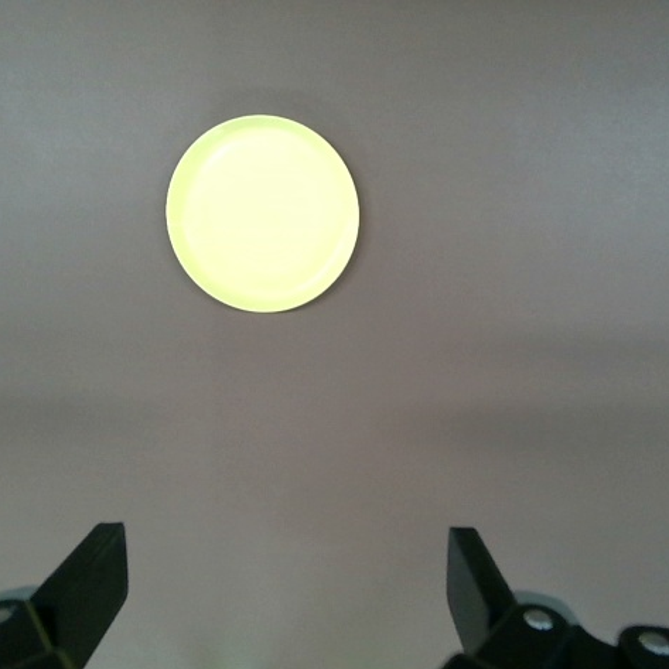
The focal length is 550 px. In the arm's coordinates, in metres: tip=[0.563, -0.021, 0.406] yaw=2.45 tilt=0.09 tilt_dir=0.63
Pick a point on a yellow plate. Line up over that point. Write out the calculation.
Yellow plate: pixel (263, 208)
Spot straight below the gripper: (323, 320)
Offset right in the image ≈ -0.057 m
Offset up in the image ≈ 0.113 m
Image right, in the arm's axes = (cos(yaw), sin(yaw)) = (cos(2.45), sin(2.45)) = (-0.770, 0.638)
Image up, in the arm's axes = (-sin(yaw), cos(yaw)) = (-0.638, -0.770)
Move = offset right * image right + offset up * image up = -0.057 * (-0.770, 0.638) + 0.113 * (-0.638, -0.770) = (-0.028, -0.123) m
New position = tip + move = (0.563, -0.021) + (-0.028, -0.123) = (0.535, -0.144) m
Distance to move = sqrt((-0.028)^2 + (-0.123)^2) = 0.126 m
Lined up already (within 0.02 m)? 0.126 >= 0.02, so no
